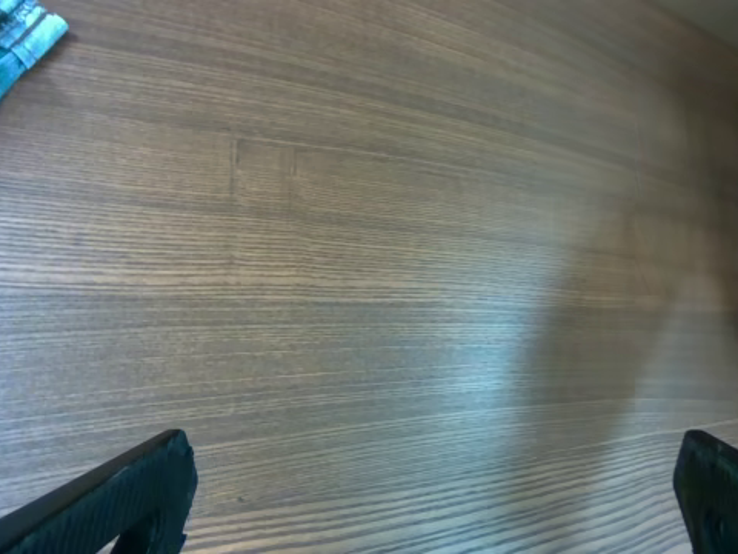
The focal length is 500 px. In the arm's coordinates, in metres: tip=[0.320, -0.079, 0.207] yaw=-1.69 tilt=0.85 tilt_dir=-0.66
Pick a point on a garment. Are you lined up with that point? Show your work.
Garment: pixel (19, 31)
Going straight down, the gripper lands at: (236, 417)
Gap right in the image ≈ -0.125 m
Gap up in the image ≈ 0.187 m
Image right, in the arm's axes = (cos(yaw), sin(yaw)) = (cos(-1.69), sin(-1.69)) = (-0.119, -0.993)
Image up, in the arm's axes = (-sin(yaw), cos(yaw)) = (0.993, -0.119)
Move = gap right · image right + gap up · image up = -0.125 · (-0.119, -0.993) + 0.187 · (0.993, -0.119) = (0.201, 0.102) m
New position = tip + move = (0.320, -0.079) + (0.201, 0.102) = (0.521, 0.023) m
Distance to move = √(0.201² + 0.102²) = 0.225 m
Lined up (within 0.02 m)? 0.225 ≥ 0.02, so no
